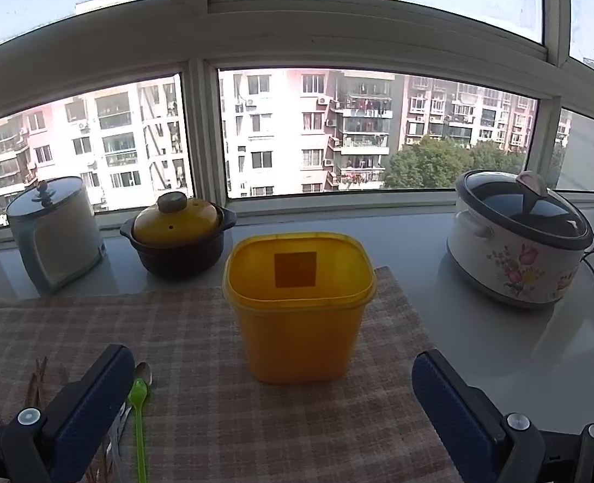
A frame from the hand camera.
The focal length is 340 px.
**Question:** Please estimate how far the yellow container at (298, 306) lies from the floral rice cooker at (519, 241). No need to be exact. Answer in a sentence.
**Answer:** The distance from the yellow container at (298, 306) to the floral rice cooker at (519, 241) is 34 cm.

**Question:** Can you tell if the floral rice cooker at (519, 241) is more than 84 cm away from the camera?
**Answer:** no

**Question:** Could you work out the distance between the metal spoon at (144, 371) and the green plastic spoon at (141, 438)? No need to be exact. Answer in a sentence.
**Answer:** Going straight from the metal spoon at (144, 371) to the green plastic spoon at (141, 438) covers 9 cm.

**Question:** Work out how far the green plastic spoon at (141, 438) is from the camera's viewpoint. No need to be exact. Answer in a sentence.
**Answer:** In camera coordinates, the green plastic spoon at (141, 438) has a depth of 29 cm.

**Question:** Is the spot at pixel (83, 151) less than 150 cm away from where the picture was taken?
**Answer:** yes

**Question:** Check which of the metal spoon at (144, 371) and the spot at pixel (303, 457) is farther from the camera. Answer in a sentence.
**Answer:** Seen from the camera, of the metal spoon at (144, 371) and the spot at pixel (303, 457) the further one is the metal spoon at (144, 371).

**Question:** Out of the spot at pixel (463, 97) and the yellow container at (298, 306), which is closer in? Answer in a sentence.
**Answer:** In the comparison between the spot at pixel (463, 97) and the yellow container at (298, 306), the closer to the camera is the yellow container at (298, 306).

